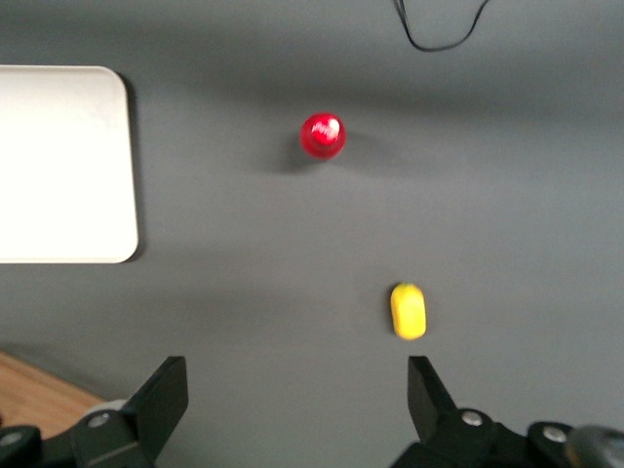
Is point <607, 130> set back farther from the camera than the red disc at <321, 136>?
Yes
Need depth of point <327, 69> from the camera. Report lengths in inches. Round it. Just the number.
20
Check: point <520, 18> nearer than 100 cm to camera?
Yes
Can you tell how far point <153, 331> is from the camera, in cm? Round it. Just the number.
56
